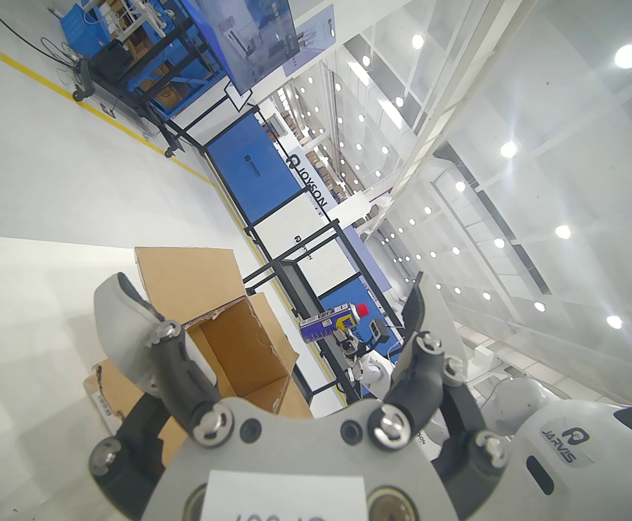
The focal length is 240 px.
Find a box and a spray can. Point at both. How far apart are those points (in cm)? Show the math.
Box: pixel (196, 286), depth ~ 39.6 cm
Spray can: pixel (343, 317), depth ~ 62.1 cm
Gap in the image plane ~ 30.4 cm
Depth gap = 62.1 - 39.6 = 22.5 cm
Distance = sqrt(gap in the image plane**2 + depth gap**2) = sqrt(30.4**2 + 22.5**2) = 37.8 cm
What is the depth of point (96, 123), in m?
1.66
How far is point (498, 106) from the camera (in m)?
3.69
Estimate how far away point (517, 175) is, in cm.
399.2
